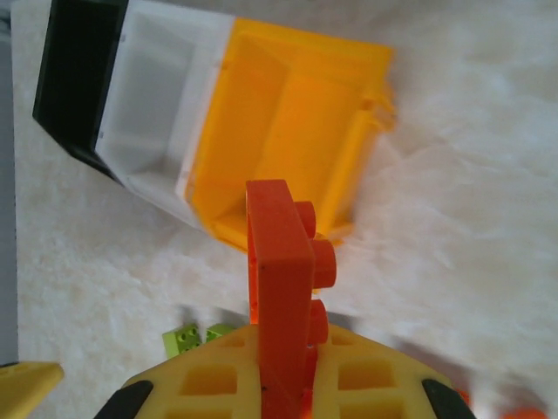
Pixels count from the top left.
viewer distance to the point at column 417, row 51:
263mm
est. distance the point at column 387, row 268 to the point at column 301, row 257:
241mm
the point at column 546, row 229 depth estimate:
230mm
